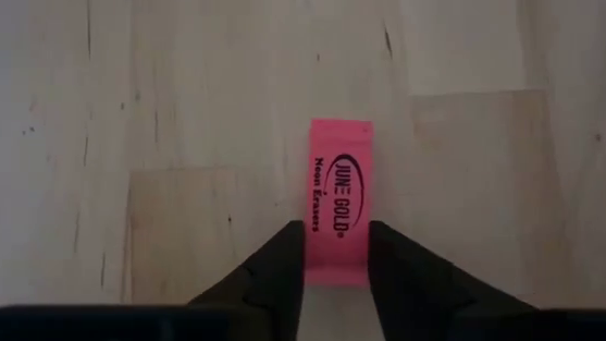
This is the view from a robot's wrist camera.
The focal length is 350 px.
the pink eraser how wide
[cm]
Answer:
1.7 cm
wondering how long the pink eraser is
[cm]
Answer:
4.5 cm
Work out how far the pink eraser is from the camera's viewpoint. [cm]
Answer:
9.7 cm
